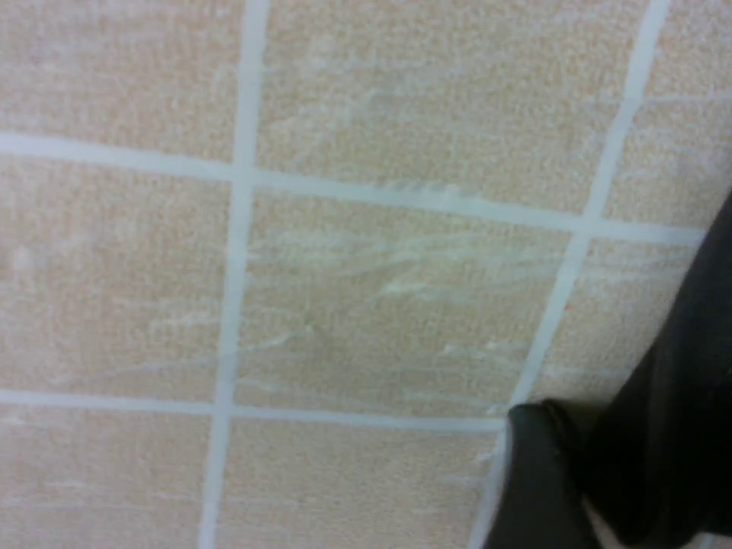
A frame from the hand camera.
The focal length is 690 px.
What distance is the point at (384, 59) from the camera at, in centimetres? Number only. 8.5
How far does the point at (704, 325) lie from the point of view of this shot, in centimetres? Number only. 10.0
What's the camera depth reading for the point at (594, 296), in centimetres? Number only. 10.4
